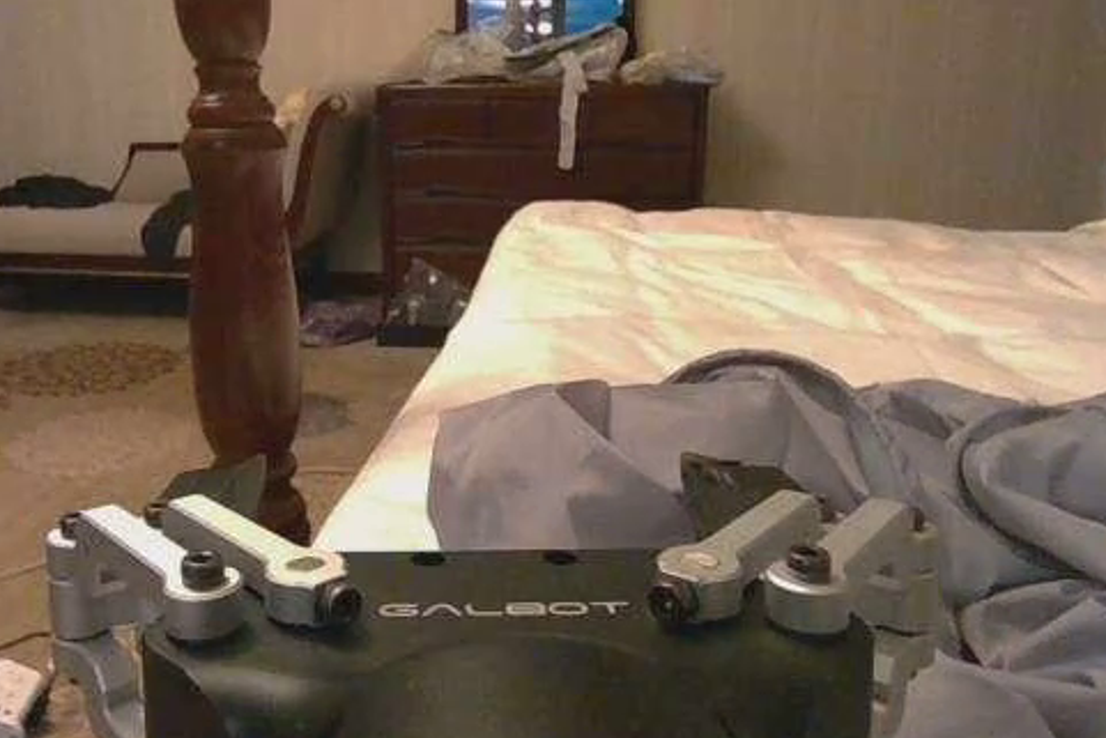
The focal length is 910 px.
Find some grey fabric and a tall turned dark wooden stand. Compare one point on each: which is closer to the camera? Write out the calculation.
Grey fabric: at (999, 483), depth ≈ 40.9 cm
Tall turned dark wooden stand: at (237, 159), depth ≈ 75.8 cm
Comparison: 40.9 < 75.8
Answer: grey fabric
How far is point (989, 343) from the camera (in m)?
0.873
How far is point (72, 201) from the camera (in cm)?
391.7
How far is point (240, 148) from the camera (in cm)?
75.7
